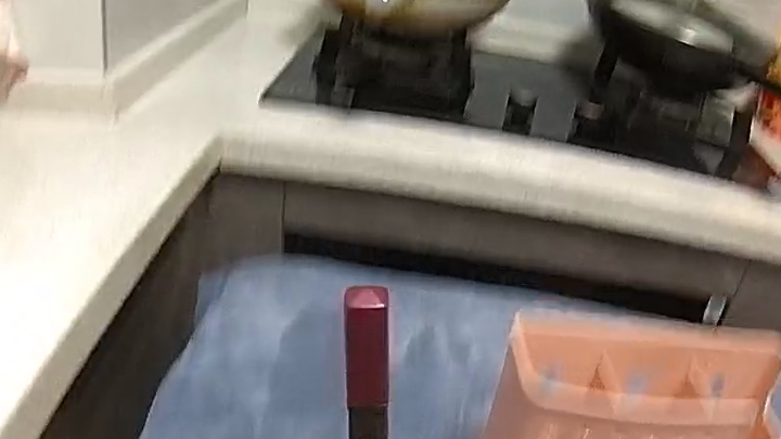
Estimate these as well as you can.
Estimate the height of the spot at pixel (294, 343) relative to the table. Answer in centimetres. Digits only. 0.0
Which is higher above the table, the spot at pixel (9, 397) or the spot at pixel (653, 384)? spot at pixel (653, 384)
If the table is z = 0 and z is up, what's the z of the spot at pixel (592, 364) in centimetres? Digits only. 11.8
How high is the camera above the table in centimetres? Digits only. 36.3
